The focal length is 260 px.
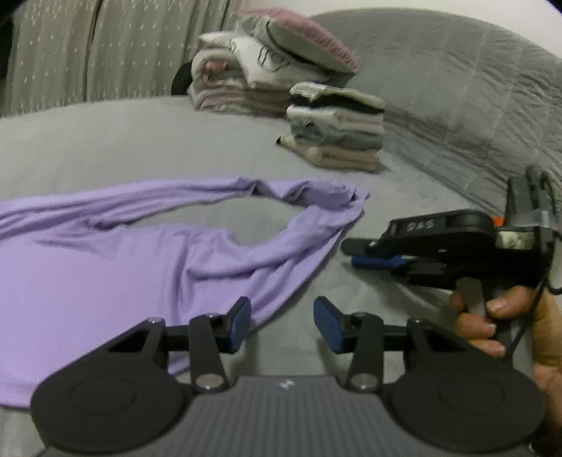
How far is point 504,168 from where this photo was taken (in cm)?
49.2

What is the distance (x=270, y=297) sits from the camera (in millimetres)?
201

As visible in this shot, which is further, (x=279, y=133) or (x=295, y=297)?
(x=279, y=133)

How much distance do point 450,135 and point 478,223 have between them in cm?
65.7

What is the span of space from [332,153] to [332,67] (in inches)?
25.11

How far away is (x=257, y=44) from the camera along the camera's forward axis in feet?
2.865

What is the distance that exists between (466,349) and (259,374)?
0.123 m

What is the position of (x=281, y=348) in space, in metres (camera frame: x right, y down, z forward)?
(-0.003, 0.076, 0.169)

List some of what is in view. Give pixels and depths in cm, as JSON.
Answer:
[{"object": "pillow", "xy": [253, 81], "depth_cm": 85.3}, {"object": "quilted grey headboard", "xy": [474, 104], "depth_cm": 53.5}, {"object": "grey bed", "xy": [139, 134], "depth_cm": 53.2}]

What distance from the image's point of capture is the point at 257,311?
7.51 inches

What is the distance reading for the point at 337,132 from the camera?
0.514 m

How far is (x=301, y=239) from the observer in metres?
0.259

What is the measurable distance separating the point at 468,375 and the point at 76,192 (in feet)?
1.374

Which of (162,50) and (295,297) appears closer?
(295,297)

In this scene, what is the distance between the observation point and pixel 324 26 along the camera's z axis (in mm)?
1056

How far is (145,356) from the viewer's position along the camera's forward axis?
0.210ft

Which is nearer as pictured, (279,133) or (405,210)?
(405,210)

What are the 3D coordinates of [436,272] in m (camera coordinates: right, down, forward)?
(0.144, 0.031, 0.217)
